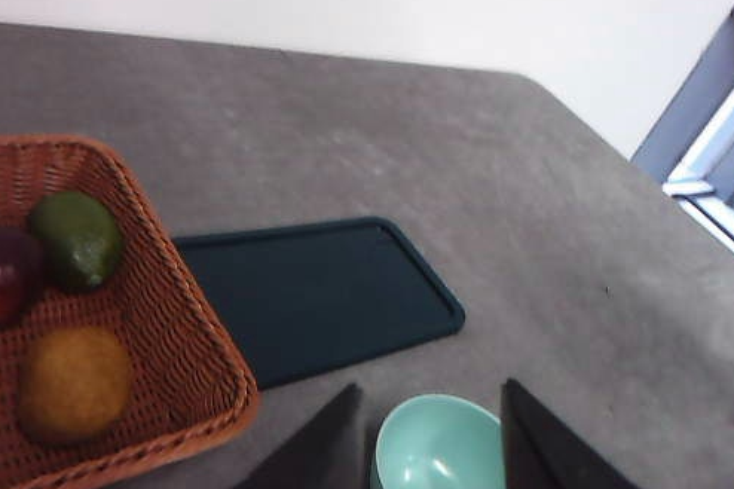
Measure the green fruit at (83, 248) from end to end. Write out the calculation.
Actual span ≈ 7.2 cm
Edge pixels: (57, 194), (100, 284)
Span in the image = √((100 − 57)² + (284 − 194)²) = 100 px
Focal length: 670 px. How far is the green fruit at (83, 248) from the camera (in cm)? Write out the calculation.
Depth = focal length × actual span / span in the image = 670 × 7.2 / 100 = 48.2 cm
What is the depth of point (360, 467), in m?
0.113
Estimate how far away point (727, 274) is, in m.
0.995
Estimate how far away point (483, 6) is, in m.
1.141
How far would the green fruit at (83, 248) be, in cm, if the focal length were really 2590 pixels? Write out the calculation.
Depth = focal length × actual span / span in the image = 2590 × 7.2 / 100 = 186.5 cm
